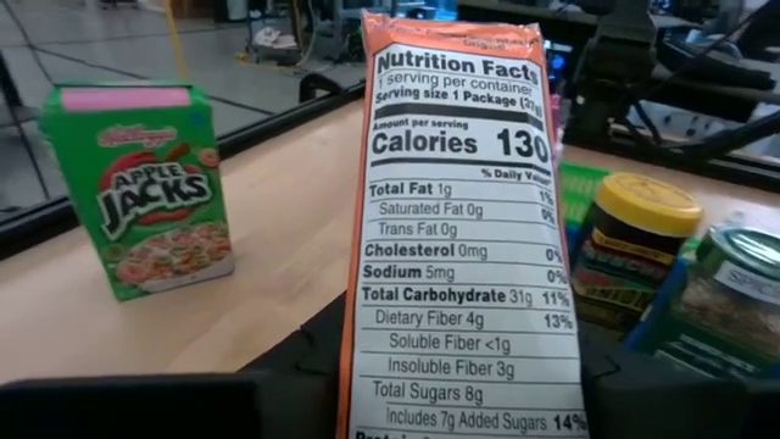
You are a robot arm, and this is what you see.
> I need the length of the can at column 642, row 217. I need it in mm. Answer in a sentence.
The maximum extent of the can at column 642, row 217 is roughly 86 millimeters.
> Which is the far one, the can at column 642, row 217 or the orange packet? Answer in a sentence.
Out of the can at column 642, row 217 and the orange packet, the one further from the camera is the can.
